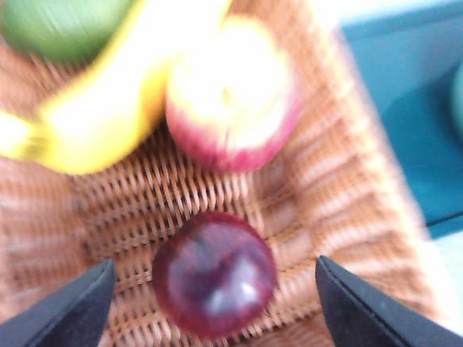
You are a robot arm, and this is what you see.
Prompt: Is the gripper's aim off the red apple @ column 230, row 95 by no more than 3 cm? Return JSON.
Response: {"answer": false}

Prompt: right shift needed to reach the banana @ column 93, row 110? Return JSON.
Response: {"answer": false}

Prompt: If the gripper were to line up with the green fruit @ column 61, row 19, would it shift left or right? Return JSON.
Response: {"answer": "left"}

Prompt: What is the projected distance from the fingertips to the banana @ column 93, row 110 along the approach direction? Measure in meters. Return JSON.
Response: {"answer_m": 0.070}

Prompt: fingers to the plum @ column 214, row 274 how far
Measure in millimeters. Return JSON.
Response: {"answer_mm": 33}

